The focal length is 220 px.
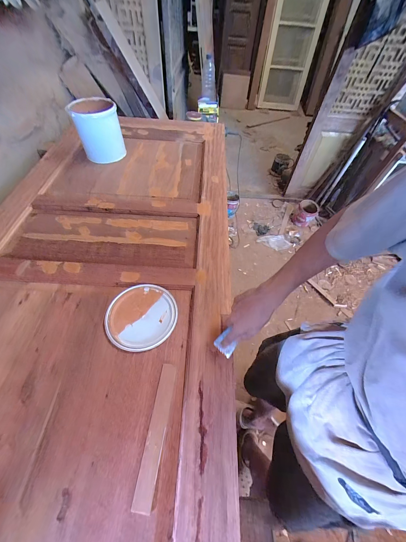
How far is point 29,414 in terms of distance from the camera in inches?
17.05

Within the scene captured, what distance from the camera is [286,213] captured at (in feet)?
7.303

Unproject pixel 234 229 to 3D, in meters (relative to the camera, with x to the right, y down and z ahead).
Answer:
(0.292, -0.385, 2.022)

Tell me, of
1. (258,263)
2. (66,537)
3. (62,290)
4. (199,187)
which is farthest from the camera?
(258,263)

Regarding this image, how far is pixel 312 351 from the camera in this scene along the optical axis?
0.435m

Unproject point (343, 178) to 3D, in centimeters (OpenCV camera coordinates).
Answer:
(133.8, -87.8, 205.5)

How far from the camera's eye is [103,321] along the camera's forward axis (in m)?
0.553

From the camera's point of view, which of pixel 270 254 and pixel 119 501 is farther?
pixel 270 254

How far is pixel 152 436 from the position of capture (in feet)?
1.373

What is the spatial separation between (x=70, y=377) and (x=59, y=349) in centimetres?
7.5

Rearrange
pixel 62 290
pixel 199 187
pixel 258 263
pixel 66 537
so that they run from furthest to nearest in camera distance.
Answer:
pixel 258 263, pixel 199 187, pixel 62 290, pixel 66 537

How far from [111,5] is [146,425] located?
2.100 metres

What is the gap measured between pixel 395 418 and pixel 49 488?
21.48 inches

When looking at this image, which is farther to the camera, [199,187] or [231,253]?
[231,253]

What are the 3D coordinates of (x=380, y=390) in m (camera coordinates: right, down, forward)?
(0.234, 0.157, 0.284)

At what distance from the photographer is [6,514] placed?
0.354 meters

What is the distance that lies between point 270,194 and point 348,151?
77.2 cm

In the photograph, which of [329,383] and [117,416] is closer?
[329,383]

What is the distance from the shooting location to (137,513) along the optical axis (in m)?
0.363

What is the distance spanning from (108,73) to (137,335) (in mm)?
1758

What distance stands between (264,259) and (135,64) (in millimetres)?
1629

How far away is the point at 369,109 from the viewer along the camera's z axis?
5.834 feet

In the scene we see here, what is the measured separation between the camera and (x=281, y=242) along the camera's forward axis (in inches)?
77.59
